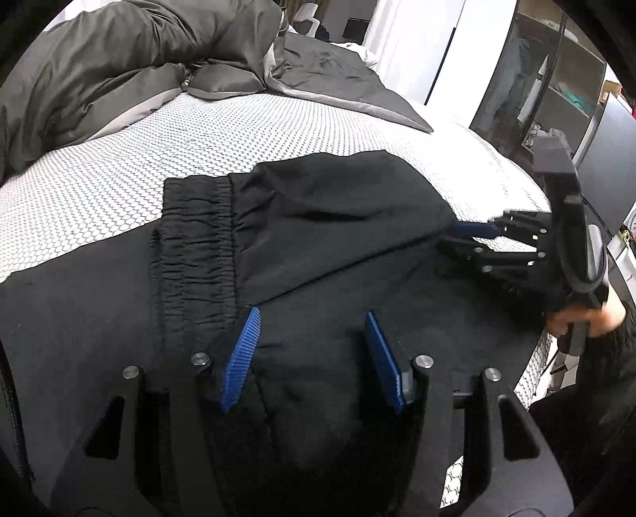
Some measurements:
Out of the black pants @ x=326, y=255 and the elastic waistband @ x=195, y=247, which one is the farther away?

black pants

Estimate the distance from the camera to the spot at pixel x=228, y=255. [inches] Number only.

6.4

I want to know how far the spot at pixel x=166, y=258 is from the camera. [inches] Number only.

5.7

the depth at the spot at pixel x=494, y=177 in inches? Number only.

18.5

If you measured straight from the black pants @ x=326, y=255 to the spot at pixel x=312, y=193 with a ruler, what would you get in inches? Number only.

2.6

